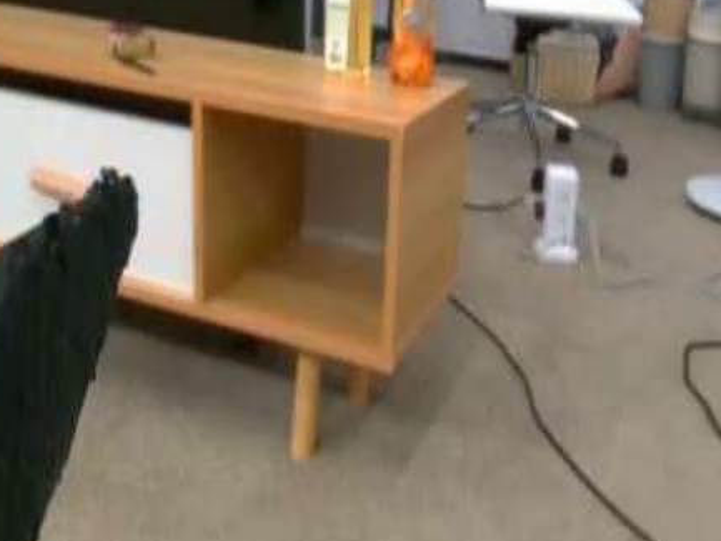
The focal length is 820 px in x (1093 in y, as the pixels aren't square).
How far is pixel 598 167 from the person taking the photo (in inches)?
96.02

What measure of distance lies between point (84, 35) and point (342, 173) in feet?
1.47

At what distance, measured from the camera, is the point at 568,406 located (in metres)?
1.29

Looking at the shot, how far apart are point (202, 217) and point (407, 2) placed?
0.36 meters

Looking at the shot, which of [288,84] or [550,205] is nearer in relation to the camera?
[288,84]

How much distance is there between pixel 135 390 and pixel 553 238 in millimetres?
961

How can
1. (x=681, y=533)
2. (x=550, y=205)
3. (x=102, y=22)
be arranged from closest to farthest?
(x=681, y=533), (x=102, y=22), (x=550, y=205)

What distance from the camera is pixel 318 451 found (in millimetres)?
1153

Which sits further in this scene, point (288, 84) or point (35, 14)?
point (35, 14)

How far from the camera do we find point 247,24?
1.32m

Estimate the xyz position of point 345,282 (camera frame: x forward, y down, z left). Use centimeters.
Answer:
(121.3, 1.1, 1.9)

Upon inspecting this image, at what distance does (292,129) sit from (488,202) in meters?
0.92

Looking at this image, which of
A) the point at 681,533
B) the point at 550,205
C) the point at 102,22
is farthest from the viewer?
the point at 550,205

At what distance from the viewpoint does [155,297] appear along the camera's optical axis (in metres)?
1.14

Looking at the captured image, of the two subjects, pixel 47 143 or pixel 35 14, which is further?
pixel 35 14

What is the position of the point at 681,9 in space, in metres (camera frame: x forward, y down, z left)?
(3.099, -0.776, -1.274)

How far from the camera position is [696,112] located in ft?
9.99

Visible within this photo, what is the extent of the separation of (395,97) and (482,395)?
428mm

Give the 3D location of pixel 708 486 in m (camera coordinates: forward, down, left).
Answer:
(1.135, 0.229, -0.494)

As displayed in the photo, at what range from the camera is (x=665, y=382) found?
138.1 cm

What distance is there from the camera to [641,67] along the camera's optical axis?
10.530ft

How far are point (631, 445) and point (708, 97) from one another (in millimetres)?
2142

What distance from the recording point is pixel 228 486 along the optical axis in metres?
1.08
